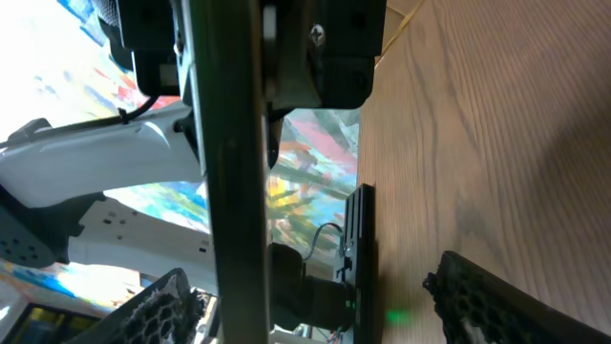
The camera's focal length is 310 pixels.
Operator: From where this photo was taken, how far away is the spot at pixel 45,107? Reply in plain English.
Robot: I'd estimate 100.8 centimetres.
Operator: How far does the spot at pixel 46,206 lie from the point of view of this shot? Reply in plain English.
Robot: The spot at pixel 46,206 sits about 29.2 centimetres away.
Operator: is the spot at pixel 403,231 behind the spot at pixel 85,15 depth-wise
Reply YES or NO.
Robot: NO
